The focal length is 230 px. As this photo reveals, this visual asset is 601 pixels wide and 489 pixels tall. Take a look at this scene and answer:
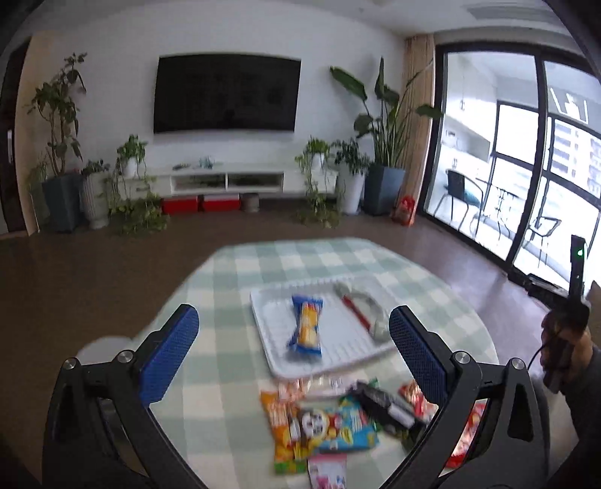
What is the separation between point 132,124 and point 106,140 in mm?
348

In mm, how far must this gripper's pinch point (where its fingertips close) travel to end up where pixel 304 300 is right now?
322

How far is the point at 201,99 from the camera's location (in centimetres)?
189.1

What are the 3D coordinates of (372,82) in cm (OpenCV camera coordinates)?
(105.7, -215.1, 244.0)

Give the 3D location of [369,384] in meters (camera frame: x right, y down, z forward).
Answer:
(0.110, 0.201, 0.279)

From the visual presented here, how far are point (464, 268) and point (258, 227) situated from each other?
2.00 meters

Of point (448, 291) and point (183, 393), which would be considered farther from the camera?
point (448, 291)

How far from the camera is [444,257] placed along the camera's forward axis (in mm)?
1930

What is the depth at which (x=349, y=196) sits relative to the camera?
104.63 inches

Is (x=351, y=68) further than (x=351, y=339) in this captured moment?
Yes

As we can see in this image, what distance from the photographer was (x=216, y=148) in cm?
230.0

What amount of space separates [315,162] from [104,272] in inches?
90.37

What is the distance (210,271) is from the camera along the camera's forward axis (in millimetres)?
530

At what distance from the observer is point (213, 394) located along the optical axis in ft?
0.88

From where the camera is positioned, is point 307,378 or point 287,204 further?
point 287,204

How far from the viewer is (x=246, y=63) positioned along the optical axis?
6.093 ft

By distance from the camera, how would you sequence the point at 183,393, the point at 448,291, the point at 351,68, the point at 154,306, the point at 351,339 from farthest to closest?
the point at 351,68 → the point at 154,306 → the point at 448,291 → the point at 351,339 → the point at 183,393

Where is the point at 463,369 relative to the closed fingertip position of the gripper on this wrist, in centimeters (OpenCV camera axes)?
(5.5, 0.5, -7.9)

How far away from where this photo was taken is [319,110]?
2455 mm

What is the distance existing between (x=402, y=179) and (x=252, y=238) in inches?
78.65

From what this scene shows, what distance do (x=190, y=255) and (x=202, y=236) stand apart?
1.002 feet

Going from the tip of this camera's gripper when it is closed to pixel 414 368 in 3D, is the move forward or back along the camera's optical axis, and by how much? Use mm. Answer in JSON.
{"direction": "back", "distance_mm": 54}

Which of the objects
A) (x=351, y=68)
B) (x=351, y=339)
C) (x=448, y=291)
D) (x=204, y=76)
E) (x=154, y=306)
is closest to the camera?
(x=351, y=339)

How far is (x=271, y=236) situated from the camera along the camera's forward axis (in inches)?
76.32

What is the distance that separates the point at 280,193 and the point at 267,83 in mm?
1274

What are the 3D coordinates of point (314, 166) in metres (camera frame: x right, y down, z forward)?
(0.236, -0.852, 2.476)

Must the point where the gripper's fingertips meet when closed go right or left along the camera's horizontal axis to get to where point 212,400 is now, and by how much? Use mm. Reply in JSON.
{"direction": "left", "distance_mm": 113}
